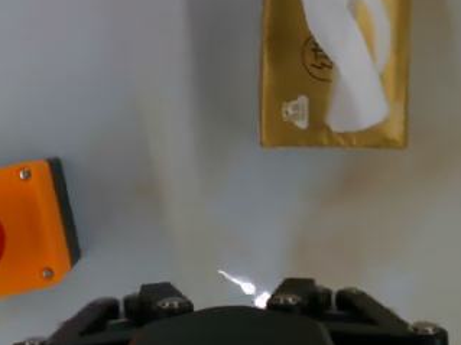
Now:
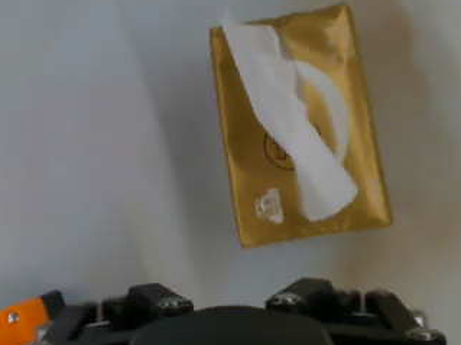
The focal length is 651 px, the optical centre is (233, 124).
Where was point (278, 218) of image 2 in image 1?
[302, 124]
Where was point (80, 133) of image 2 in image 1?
[103, 5]
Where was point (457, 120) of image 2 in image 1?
out of view
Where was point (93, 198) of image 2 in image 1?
[107, 74]
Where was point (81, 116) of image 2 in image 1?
out of view
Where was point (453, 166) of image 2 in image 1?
[459, 108]
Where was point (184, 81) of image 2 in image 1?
out of view
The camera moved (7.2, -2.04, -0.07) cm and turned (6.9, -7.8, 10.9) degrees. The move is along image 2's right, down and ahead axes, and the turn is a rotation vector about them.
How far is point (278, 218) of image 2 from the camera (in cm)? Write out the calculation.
Same point in image 1: (302, 124)
Lens distortion: small
With the camera's turn undone = (302, 124) rotated by (-6.9, 7.8, -10.9) degrees = (400, 181)
Parallax in x = 400 − 278 = 122 px
Pixels from centre = 400 − 233 = 167 px
Depth = (focal length × move right − pixels from centre × move ahead) / parallax = (651 × 7.2 − 167 × (-0.07)) / 122 = (4687.2 − (-11.69)) / 122 = 4698.89 / 122 = 38.5 cm
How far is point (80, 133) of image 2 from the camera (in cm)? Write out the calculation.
Same point in image 1: (103, 5)
Lens distortion: small
With the camera's turn undone = (103, 5) rotated by (-6.9, 7.8, -10.9) degrees = (182, 103)
Parallax in x = 182 − 80 = 102 px
Pixels from centre = 182 − 233 = -51 px
Depth = (focal length × move right − pixels from centre × move ahead) / parallax = (651 × 7.2 − (-51) × (-0.07)) / 102 = (4687.2 − 3.57) / 102 = 4683.63 / 102 = 45.9 cm
